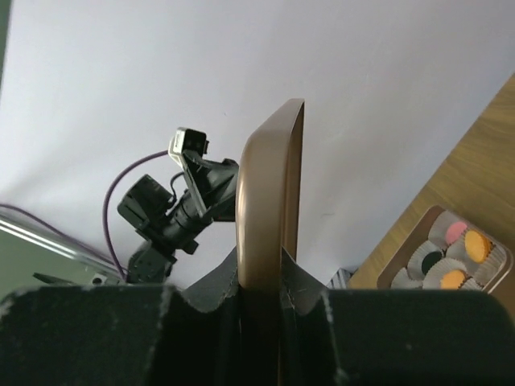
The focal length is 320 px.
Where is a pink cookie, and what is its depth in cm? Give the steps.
Pixel: (455, 231)
Endpoints: (445, 241), (464, 222)
Size in pixels = √((464 - 445)² + (241 - 222)²) = 27 px
Real size ≈ 4.1 cm
Depth = focal length · real size / size in pixels = 320 · 4.1 / 27 = 48.6 cm
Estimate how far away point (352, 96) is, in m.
0.66
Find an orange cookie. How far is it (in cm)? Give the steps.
Pixel: (478, 245)
Endpoints: (465, 234), (487, 257)
Size in pixels = √((487 - 465)² + (257 - 234)²) = 32 px
Real size ≈ 4.4 cm
Depth = focal length · real size / size in pixels = 320 · 4.4 / 32 = 44.0 cm
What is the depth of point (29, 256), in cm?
83.7
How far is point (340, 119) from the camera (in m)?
0.68
